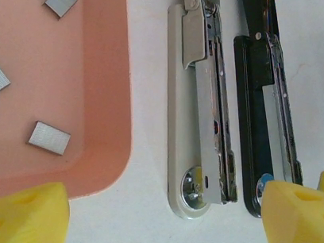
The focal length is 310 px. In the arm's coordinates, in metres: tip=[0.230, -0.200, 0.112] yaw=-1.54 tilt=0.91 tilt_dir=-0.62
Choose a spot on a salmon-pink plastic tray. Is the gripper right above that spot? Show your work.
Salmon-pink plastic tray: at (111, 11)
Spot straight below the gripper: (88, 184)
Error right in the image ≈ 0.013 m
Error up in the image ≈ 0.089 m
Image right, in the arm's axes = (cos(yaw), sin(yaw)) = (cos(-1.54), sin(-1.54)) = (0.031, -1.000)
Image up, in the arm's axes = (-sin(yaw), cos(yaw)) = (1.000, 0.031)
Move = error right × image right + error up × image up = 0.013 × (0.031, -1.000) + 0.089 × (1.000, 0.031) = (0.089, -0.010) m
Goal = tip + move = (0.230, -0.200) + (0.089, -0.010) = (0.319, -0.210) m
Length of the move = √(0.089² + (-0.010)²) = 0.090 m
Lined up (within 0.02 m)? 0.090 ≥ 0.02, so no
